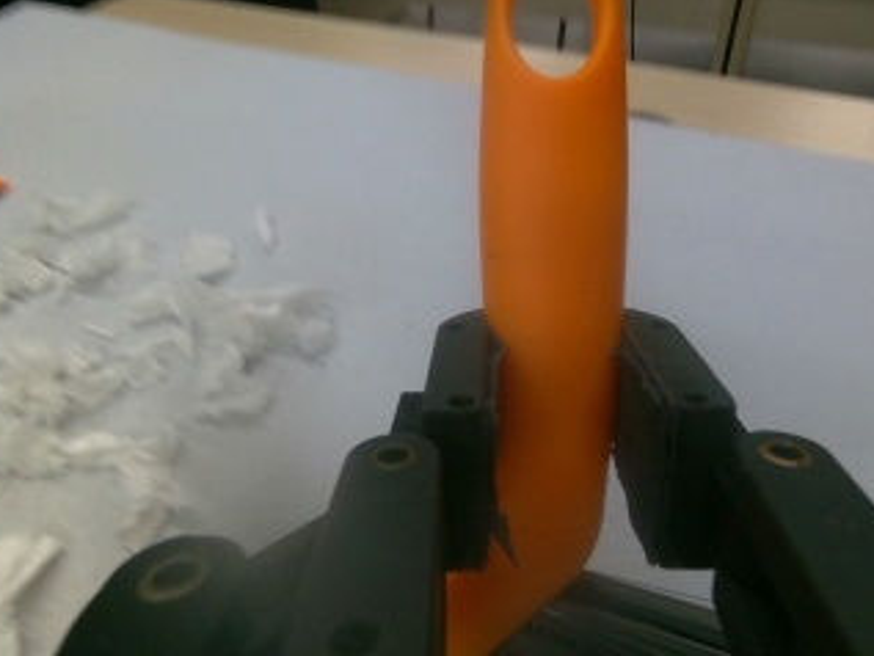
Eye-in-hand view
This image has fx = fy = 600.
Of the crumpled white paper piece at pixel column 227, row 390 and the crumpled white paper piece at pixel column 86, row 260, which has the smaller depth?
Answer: The crumpled white paper piece at pixel column 227, row 390.
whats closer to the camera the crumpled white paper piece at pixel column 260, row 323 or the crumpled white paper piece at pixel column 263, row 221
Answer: The crumpled white paper piece at pixel column 260, row 323.
